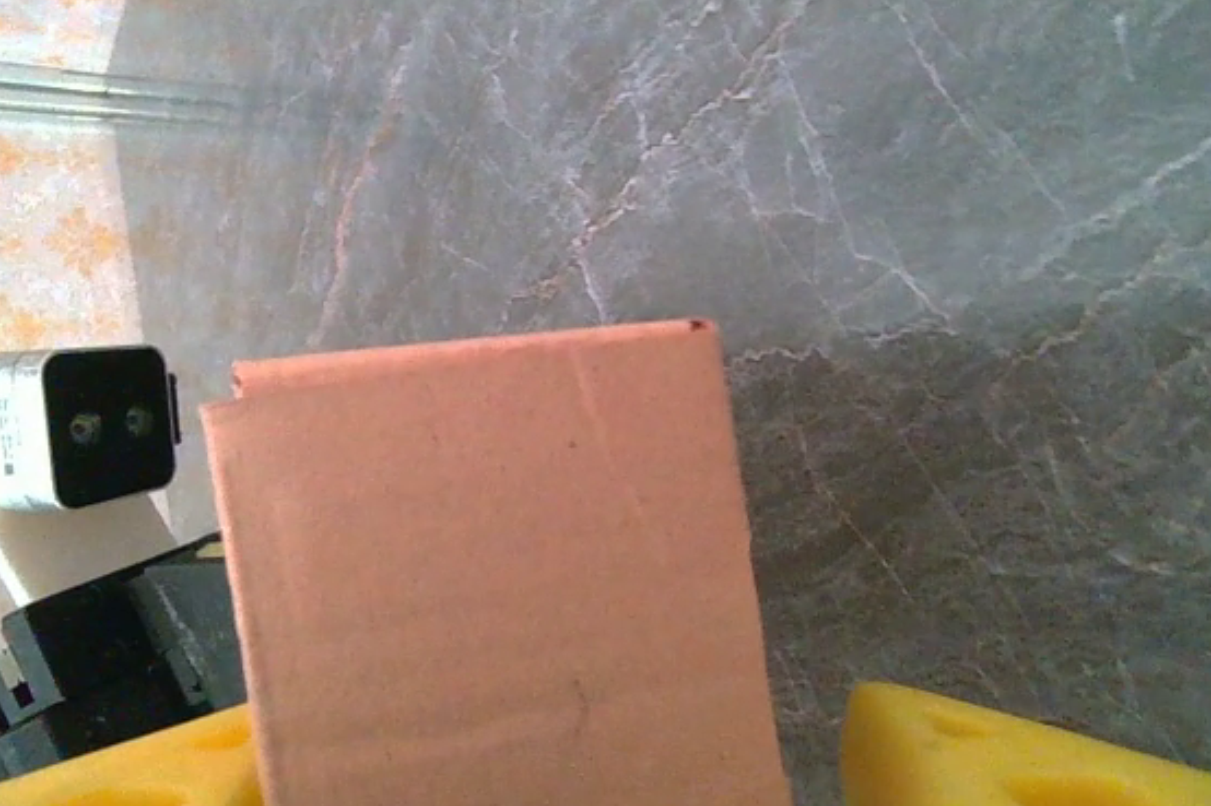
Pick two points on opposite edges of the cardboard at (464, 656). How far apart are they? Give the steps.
Physical size ≈ 4.1 cm
Endpoints: (250, 689), (758, 611)
Size in the image = √((758 - 250)² + (689 - 611)²) = 514 px
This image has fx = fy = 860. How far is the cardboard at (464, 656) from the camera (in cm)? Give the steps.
Depth = focal length × physical size / size in the image = 860 × 4.1 / 514 = 6.9 cm
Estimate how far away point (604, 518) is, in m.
0.07
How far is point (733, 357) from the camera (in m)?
0.17
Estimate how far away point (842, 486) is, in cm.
15.2
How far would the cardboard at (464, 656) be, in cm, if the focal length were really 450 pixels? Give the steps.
Depth = focal length × physical size / size in the image = 450 × 4.1 / 514 = 3.6 cm
